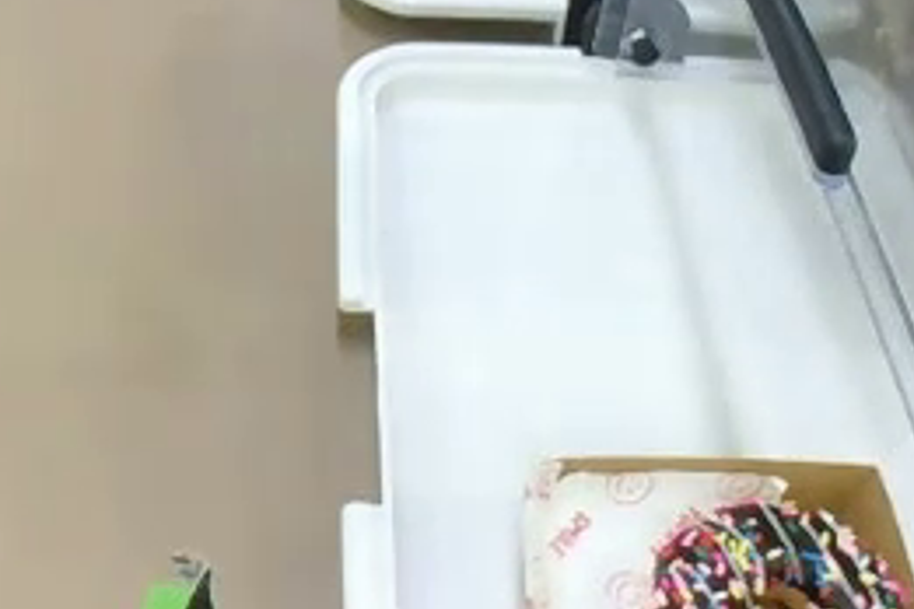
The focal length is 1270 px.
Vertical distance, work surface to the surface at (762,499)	28 millimetres
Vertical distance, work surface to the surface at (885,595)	35 millimetres
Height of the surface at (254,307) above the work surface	0 millimetres
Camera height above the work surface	420 millimetres
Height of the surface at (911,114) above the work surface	189 millimetres
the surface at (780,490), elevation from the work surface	29 millimetres
